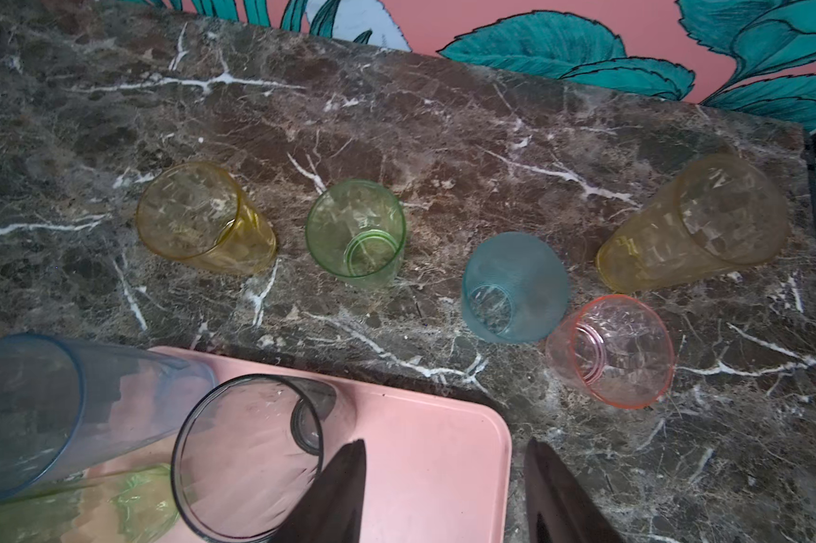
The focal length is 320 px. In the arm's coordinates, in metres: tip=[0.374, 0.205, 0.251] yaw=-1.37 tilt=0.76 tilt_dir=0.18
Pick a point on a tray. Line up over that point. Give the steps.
Tray: pixel (438, 443)
Going straight down, the gripper lands at: (435, 404)
Offset right in the image: about 0.003 m
Offset up in the image: about -0.033 m
Image right, in the arm's axes = (cos(yaw), sin(yaw)) = (cos(-1.37), sin(-1.37)) = (0.199, -0.980)
Image up, in the arm's axes = (-sin(yaw), cos(yaw)) = (0.980, 0.199)
Move = offset right * image right + offset up * image up = 0.003 * (0.199, -0.980) + (-0.033) * (0.980, 0.199) = (-0.032, -0.010) m
Target = tip + move = (0.374, 0.205) + (-0.032, -0.010) = (0.342, 0.195) m
Length of the move = sqrt((-0.032)^2 + (-0.010)^2) = 0.034 m
Lined up before moving (within 0.02 m)? 0.034 >= 0.02, so no
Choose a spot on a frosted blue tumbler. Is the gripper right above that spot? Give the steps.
Frosted blue tumbler: pixel (86, 400)
Going straight down, the gripper lands at: (435, 404)
Offset right in the image: about -0.200 m
Offset up in the image: about 0.013 m
Image right, in the arm's axes = (cos(yaw), sin(yaw)) = (cos(-1.37), sin(-1.37)) = (0.199, -0.980)
Image up, in the arm's axes = (-sin(yaw), cos(yaw)) = (0.980, 0.199)
Move = offset right * image right + offset up * image up = -0.200 * (0.199, -0.980) + 0.013 * (0.980, 0.199) = (-0.027, 0.199) m
Target = tip + move = (0.374, 0.205) + (-0.027, 0.199) = (0.347, 0.404) m
Length of the move = sqrt((-0.027)^2 + 0.199^2) = 0.201 m
Lined up (within 0.02 m)? 0.201 >= 0.02, so no
